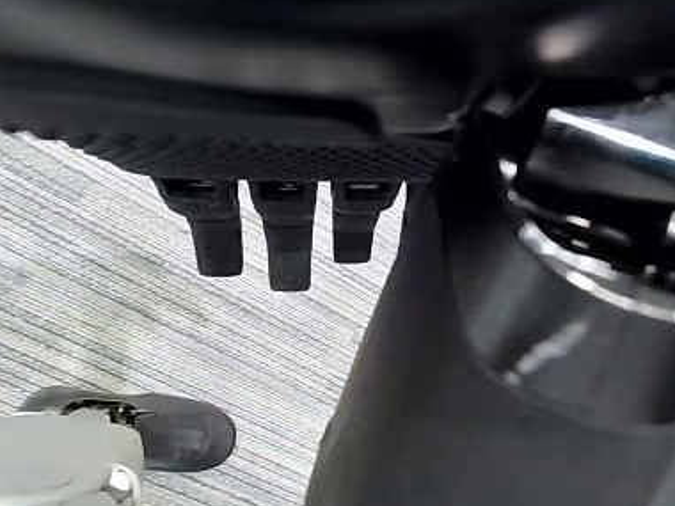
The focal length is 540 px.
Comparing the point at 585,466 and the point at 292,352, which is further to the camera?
the point at 292,352

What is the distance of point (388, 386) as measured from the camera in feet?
0.29

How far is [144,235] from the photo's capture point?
57.9 cm

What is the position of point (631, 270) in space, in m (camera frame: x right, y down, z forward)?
(0.037, 0.002, 0.066)

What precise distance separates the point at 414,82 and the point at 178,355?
568 millimetres

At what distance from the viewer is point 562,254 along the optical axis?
0.215 feet

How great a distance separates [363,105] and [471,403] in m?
0.04

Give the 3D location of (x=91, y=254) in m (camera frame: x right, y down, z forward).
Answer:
(-0.246, 0.002, 0.560)

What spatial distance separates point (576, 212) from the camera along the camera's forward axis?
0.229 feet

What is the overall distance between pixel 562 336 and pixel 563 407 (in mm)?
10

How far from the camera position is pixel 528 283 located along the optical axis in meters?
0.07

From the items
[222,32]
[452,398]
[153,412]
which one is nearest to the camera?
[222,32]

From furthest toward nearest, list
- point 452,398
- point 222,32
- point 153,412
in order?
point 153,412
point 452,398
point 222,32

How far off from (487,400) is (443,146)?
36 millimetres

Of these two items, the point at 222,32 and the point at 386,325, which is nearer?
the point at 222,32

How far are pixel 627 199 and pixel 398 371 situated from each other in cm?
4.2

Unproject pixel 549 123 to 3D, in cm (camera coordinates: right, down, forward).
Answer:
(2.5, -1.5, 6.2)

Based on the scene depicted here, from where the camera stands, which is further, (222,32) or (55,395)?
(55,395)

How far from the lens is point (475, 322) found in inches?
2.83

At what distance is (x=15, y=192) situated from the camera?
538 millimetres

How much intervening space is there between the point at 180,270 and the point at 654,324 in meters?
0.57

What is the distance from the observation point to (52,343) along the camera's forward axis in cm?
54.6

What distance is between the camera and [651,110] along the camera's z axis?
61mm
